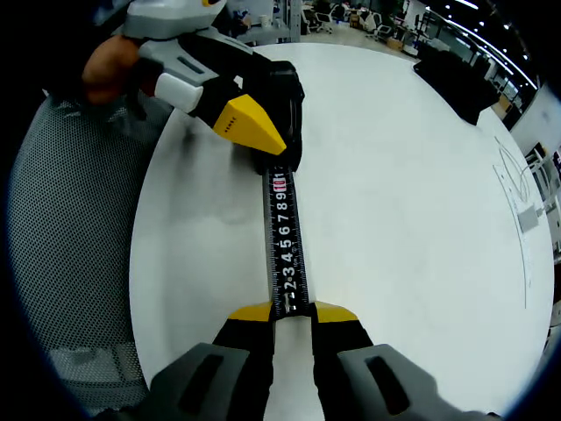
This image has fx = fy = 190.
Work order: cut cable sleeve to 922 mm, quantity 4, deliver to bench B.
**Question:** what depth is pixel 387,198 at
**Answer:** 15.8 centimeters

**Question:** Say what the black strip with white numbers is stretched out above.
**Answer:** A white table.

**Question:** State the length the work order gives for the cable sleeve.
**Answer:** 922 mm

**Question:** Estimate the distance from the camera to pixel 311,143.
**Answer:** 18.3 centimeters

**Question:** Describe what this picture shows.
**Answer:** A gripper with yellow-tipped fingers holds the end of a black measuring tape with white numbers, stretched over a white table towards another yellow-tipped gripper, with an office-like room in the background.

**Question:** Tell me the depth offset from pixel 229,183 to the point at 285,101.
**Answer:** -4.8 centimeters

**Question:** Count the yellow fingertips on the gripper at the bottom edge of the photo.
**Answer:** There are two yellow fingertips.

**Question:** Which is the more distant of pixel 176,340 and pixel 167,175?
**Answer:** pixel 167,175

